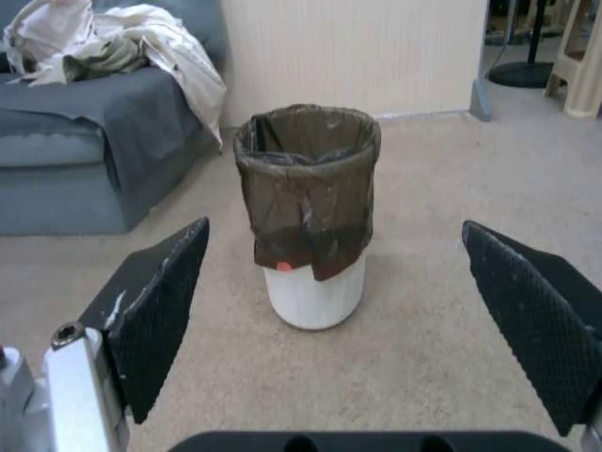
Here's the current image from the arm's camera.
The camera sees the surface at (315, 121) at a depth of 60.6 centimeters.
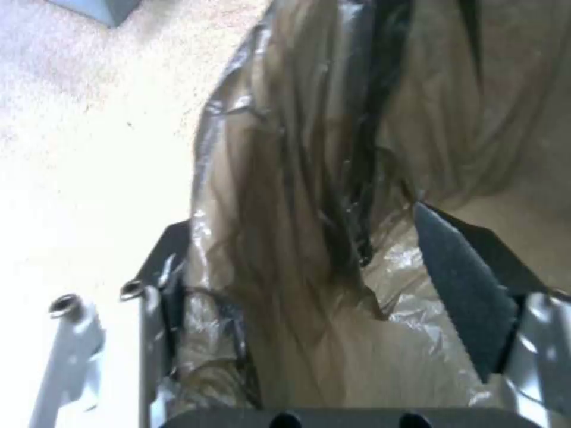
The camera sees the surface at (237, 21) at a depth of 41.6 centimeters.
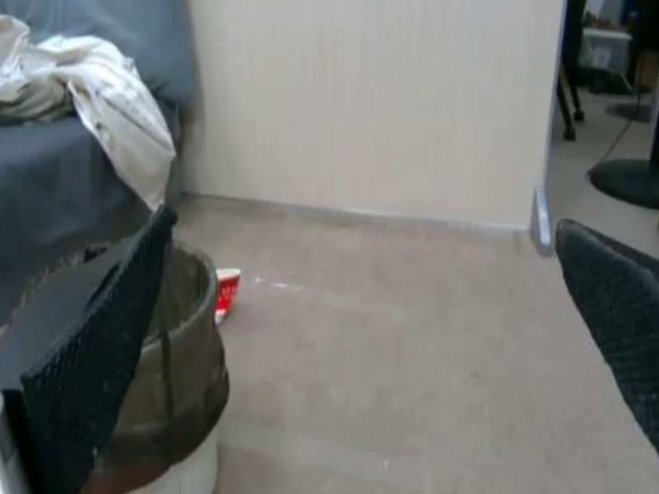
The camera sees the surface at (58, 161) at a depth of 104.7 centimeters.
